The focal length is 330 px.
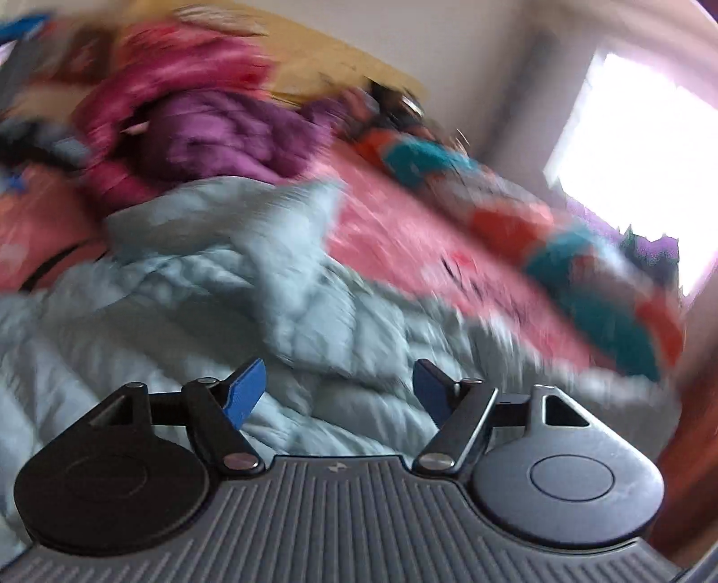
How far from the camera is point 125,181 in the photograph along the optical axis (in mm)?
295

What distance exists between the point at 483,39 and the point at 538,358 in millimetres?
2717

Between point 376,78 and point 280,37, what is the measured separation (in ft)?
2.169

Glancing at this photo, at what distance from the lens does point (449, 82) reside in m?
2.036

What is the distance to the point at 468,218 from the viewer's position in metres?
0.942

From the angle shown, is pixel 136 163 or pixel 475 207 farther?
pixel 475 207

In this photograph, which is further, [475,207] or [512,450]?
[475,207]

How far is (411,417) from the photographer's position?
0.214 meters

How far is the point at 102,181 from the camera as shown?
0.273 meters

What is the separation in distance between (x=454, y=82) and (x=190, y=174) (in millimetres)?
2438

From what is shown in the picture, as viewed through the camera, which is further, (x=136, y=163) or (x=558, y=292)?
(x=558, y=292)

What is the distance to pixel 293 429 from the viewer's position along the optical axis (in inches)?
7.07

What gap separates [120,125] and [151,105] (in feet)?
0.241

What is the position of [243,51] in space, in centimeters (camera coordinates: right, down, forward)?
(-16.3, -40.0, 43.9)

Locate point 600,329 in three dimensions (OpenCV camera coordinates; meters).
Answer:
(0.628, 0.100, 0.621)

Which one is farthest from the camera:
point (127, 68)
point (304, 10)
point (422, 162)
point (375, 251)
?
point (304, 10)

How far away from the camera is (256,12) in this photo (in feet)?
4.056

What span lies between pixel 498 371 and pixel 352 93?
5.742ft

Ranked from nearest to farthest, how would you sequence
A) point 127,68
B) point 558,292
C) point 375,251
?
point 127,68
point 375,251
point 558,292

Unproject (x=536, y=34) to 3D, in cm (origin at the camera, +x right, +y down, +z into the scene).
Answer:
(173.8, -225.8, 190.5)

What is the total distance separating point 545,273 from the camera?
0.820 meters

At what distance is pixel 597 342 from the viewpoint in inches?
24.20

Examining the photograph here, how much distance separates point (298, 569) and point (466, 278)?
0.590 m
